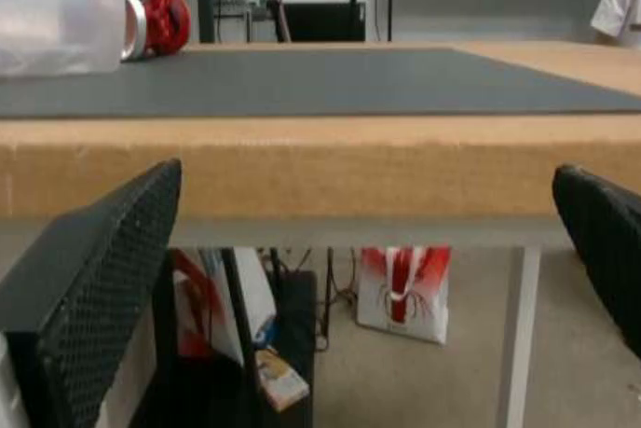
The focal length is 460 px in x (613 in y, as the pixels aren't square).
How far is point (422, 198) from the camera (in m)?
0.161
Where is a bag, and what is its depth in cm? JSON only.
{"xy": [404, 282], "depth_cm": 144.9}
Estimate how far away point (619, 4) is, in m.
1.704
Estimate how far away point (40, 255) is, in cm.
8.2
